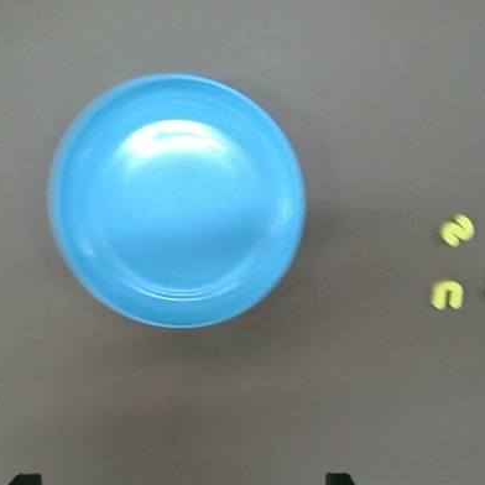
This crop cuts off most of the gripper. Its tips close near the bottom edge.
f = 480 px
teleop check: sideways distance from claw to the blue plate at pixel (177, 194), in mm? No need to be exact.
left: 21
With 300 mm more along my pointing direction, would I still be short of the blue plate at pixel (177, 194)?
no
